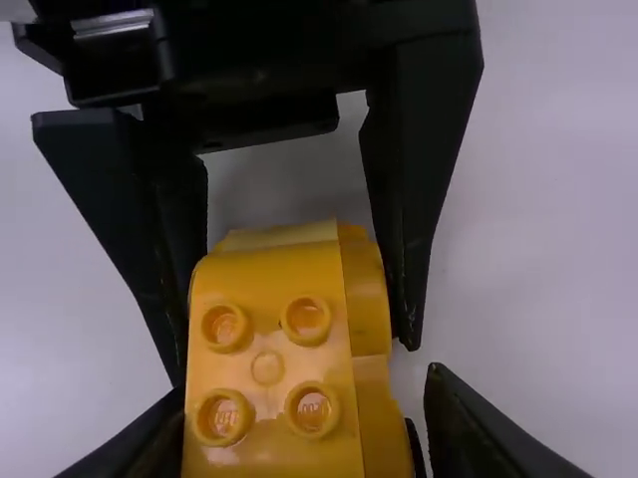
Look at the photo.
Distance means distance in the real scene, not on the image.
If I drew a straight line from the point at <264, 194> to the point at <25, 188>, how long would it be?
11.0 centimeters
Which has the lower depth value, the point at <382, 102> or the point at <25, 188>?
the point at <382, 102>
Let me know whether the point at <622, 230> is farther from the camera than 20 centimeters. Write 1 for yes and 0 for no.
0
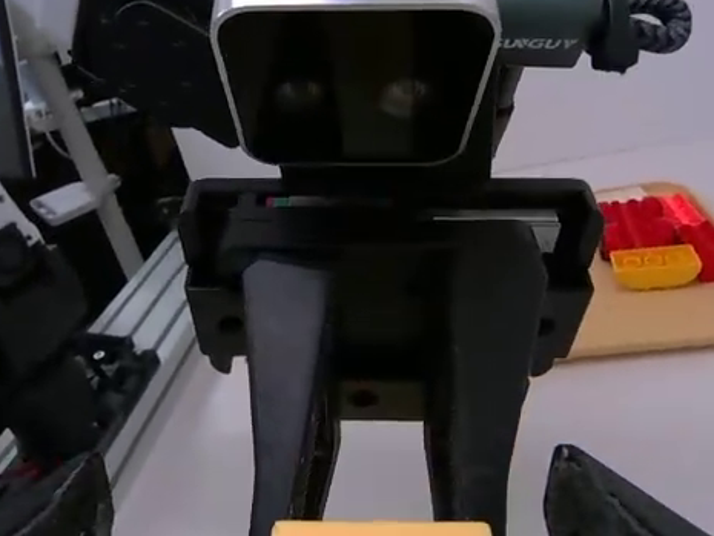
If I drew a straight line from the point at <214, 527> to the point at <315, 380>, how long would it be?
33.6 centimeters
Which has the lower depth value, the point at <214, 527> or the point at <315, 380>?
the point at <315, 380>
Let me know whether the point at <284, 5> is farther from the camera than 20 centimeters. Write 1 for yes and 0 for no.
0
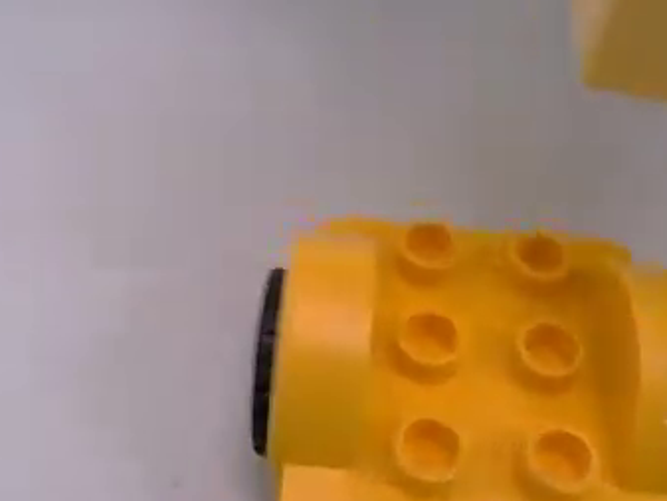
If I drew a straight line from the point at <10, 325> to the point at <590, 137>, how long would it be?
12.1 centimeters
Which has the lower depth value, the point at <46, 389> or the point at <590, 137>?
the point at <46, 389>
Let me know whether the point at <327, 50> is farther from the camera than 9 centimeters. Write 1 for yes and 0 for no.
1
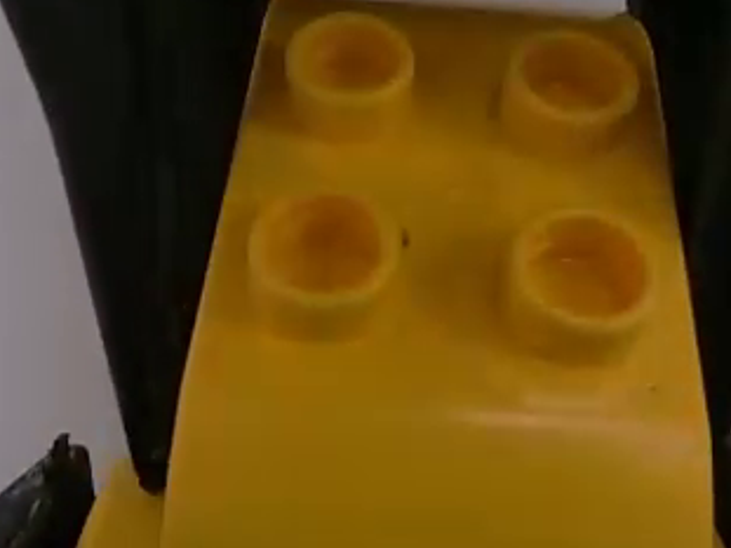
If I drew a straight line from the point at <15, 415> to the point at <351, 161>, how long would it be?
6.9 centimeters
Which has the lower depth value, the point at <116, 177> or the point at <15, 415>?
the point at <116, 177>
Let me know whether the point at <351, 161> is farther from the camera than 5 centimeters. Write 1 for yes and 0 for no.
1
